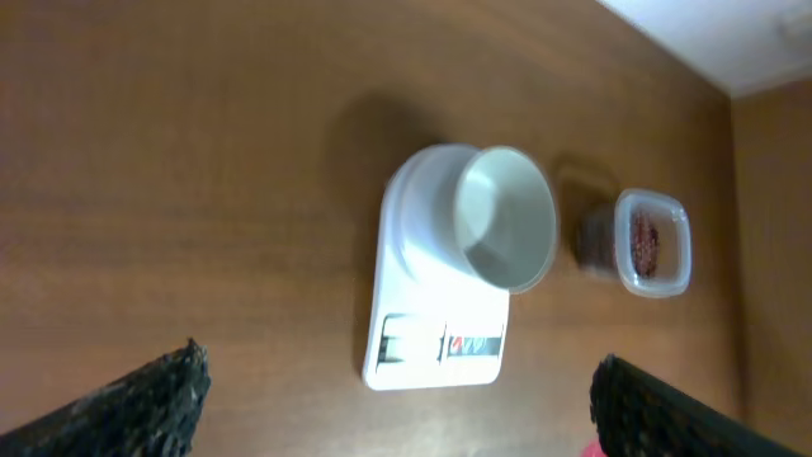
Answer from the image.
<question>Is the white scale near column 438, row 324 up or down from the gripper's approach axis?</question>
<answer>Move the gripper down.</answer>
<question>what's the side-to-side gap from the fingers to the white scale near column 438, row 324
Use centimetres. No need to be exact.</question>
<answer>3 cm right or so.</answer>
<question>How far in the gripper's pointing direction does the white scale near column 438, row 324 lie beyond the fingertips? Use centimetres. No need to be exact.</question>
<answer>About 23 cm.</answer>
